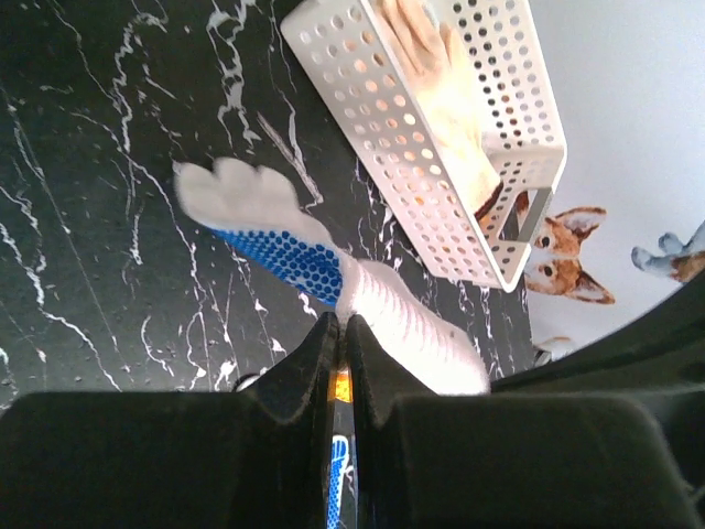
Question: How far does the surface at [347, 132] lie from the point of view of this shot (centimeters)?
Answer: 34.1

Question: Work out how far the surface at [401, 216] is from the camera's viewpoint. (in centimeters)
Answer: 39.0

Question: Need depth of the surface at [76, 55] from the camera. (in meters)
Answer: 0.214

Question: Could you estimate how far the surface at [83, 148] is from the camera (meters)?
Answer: 0.218

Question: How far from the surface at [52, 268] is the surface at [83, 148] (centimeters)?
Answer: 6.3

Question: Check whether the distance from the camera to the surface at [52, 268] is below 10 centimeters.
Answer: no

